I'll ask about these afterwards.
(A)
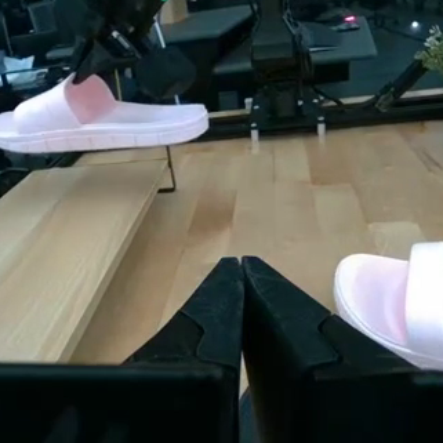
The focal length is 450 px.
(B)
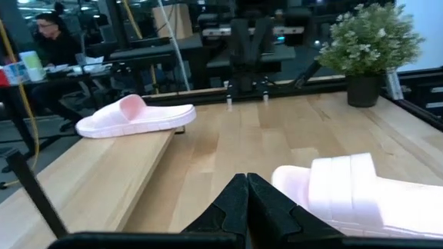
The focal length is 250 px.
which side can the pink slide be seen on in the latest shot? left
